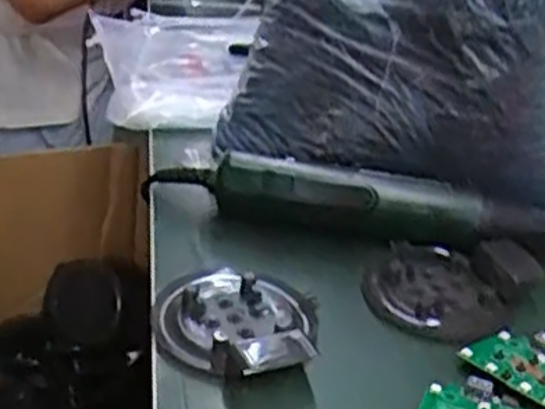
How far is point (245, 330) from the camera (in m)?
0.46
